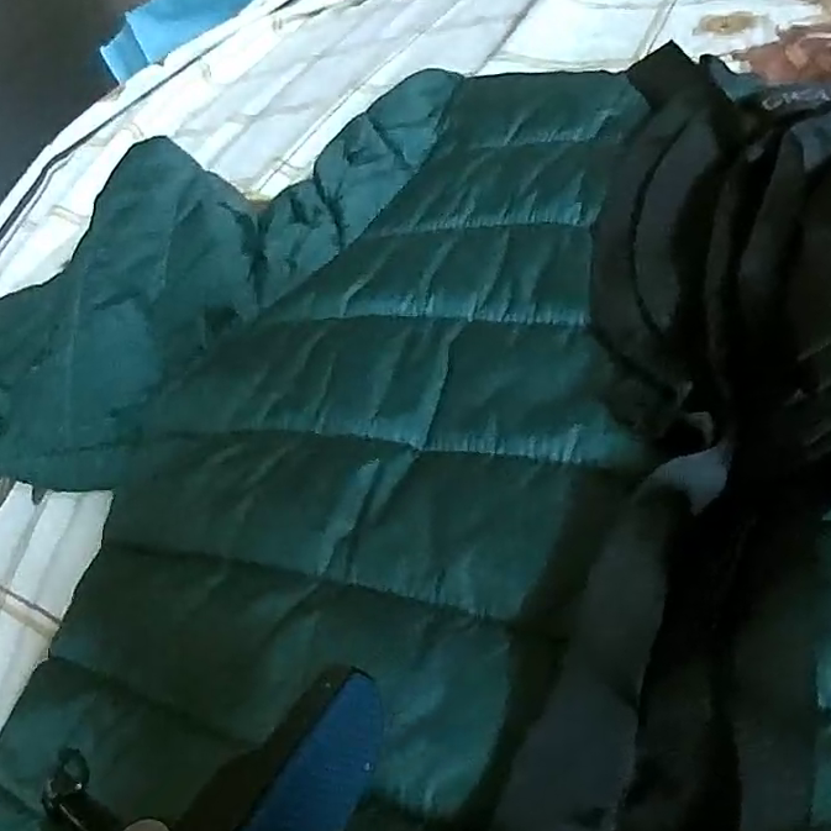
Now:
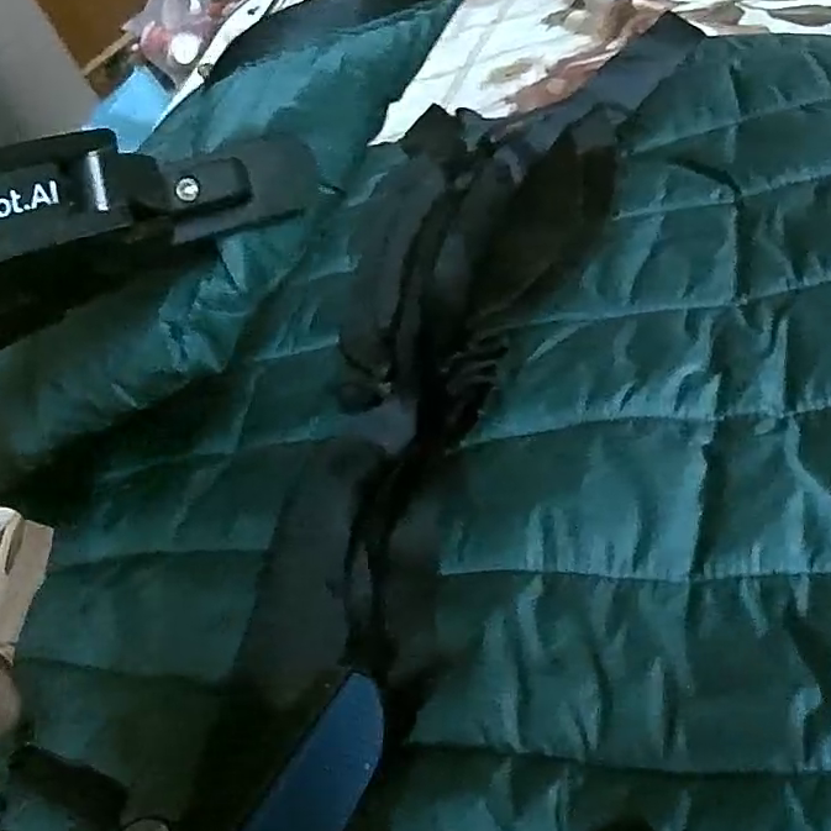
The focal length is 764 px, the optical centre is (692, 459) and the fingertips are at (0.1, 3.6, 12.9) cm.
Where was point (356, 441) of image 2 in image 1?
[658, 486]
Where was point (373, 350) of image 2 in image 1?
[653, 352]
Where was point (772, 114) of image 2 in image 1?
out of view
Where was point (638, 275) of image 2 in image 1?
out of view
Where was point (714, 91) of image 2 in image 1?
out of view
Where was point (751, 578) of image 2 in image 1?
out of view
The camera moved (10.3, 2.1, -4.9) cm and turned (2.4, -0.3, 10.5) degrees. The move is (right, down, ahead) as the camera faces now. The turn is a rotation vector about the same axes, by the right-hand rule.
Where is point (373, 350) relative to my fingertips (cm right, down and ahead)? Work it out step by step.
Same point in image 1: (653, 352)
Lens distortion: too large to triangulate
Depth by eye ≈ 26.1 cm
Right of the camera ≈ -11.7 cm
Down from the camera ≈ -4.0 cm
From the fingertips = (right, down, depth) - fingertips = (-11.7, -4.0, 26.1) - (0.1, 3.6, 12.9) = (-11.8, -7.6, 13.2) cm
Is that point where the fingertips would close? no
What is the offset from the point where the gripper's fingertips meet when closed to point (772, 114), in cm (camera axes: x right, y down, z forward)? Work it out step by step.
Same point in image 1: out of view, so can't triangulate
Depth by eye ≈ 28.6 cm
Right of the camera ≈ 3.2 cm
Down from the camera ≈ -14.0 cm
From the fingertips = (right, down, depth) - fingertips = (3.2, -14.0, 28.6) - (0.1, 3.6, 12.9) = (3.1, -17.6, 15.7) cm
Is that point where the fingertips would close? no
